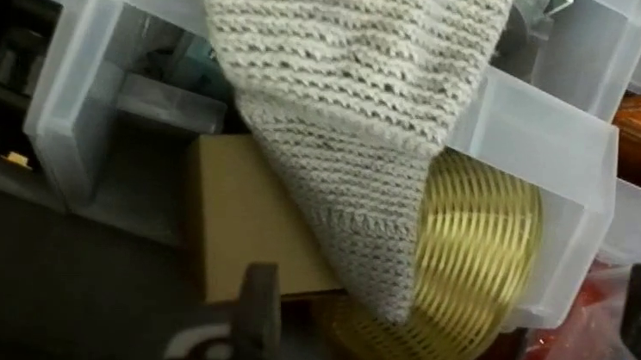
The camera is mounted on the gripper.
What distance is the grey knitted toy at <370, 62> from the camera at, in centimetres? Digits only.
28.3
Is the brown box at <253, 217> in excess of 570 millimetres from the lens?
no
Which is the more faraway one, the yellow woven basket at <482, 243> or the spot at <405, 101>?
yellow woven basket at <482, 243>
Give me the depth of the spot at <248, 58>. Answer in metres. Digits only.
0.279
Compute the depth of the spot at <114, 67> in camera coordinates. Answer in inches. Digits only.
12.7
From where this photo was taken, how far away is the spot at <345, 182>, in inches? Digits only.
13.9
